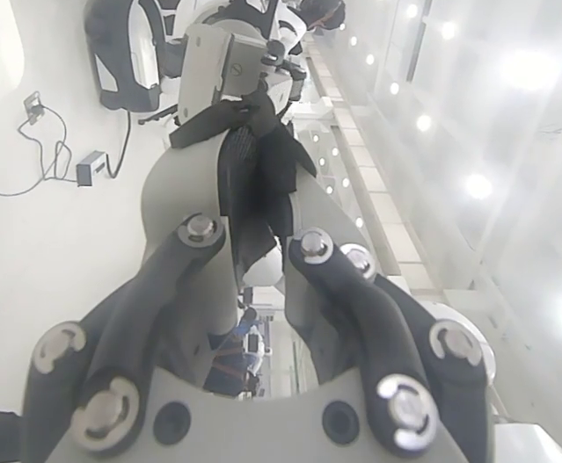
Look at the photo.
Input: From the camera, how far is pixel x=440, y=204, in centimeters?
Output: approximately 585.6 cm
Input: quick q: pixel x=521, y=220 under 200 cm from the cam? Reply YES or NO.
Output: NO
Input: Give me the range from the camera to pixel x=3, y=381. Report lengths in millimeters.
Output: approximately 1750 mm
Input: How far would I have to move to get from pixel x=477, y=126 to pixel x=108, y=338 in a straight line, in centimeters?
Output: approximately 578.1 cm
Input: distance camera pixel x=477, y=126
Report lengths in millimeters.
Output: approximately 5038 mm
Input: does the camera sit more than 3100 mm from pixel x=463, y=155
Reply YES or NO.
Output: YES
